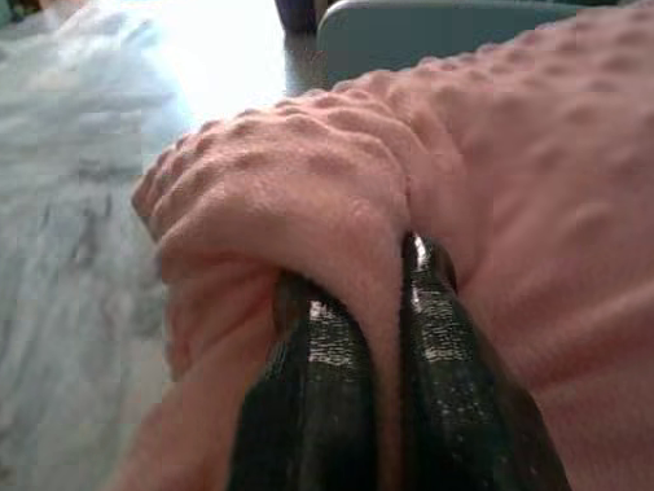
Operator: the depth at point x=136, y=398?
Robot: From the lens, point x=136, y=398 is about 963 millimeters away.
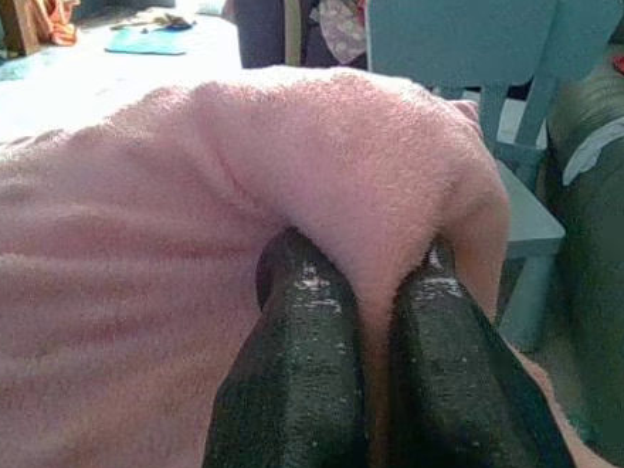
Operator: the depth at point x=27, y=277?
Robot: From the lens, point x=27, y=277 is about 113 millimeters away.
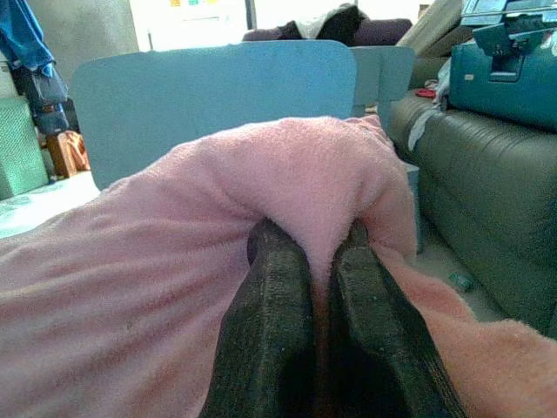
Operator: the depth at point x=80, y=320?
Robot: From the lens, point x=80, y=320 is about 96 millimeters away.
